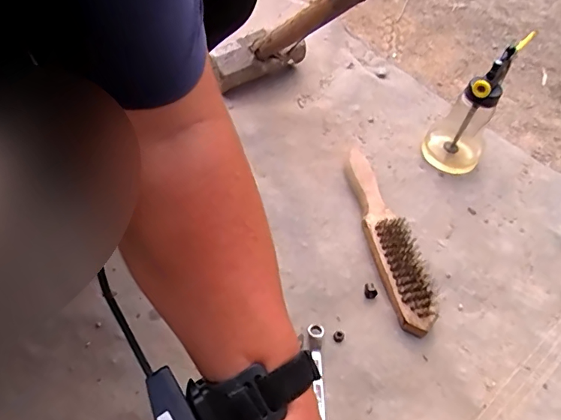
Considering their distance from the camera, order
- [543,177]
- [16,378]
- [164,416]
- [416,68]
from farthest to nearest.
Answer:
1. [416,68]
2. [543,177]
3. [16,378]
4. [164,416]

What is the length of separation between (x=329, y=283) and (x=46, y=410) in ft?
1.01

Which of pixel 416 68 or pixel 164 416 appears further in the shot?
pixel 416 68

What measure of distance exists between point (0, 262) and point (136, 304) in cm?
15.1

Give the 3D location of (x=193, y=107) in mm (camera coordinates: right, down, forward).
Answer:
(-51, -60, 272)

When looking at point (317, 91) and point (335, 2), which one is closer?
point (335, 2)

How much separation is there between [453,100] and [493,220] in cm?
22.1

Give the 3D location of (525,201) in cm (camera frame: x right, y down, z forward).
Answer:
(31.9, -1.1, 60.7)

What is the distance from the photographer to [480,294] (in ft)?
1.73

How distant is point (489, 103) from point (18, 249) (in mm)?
559

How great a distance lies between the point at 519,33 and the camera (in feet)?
2.76

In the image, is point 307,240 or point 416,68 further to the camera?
point 416,68

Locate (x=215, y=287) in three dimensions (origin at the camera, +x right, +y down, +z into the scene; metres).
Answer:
(-0.038, 0.046, 0.278)

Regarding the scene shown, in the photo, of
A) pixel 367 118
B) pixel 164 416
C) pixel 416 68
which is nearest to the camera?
pixel 164 416

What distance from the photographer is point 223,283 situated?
277 millimetres

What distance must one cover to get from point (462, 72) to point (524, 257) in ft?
1.17

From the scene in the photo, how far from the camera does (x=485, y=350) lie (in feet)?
1.61

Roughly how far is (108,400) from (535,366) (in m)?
0.43

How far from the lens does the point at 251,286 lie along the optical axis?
0.911 ft

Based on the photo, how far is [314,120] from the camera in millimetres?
674

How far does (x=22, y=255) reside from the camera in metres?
0.50

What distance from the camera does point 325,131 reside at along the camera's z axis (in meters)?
0.68

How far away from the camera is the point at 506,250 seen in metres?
0.56
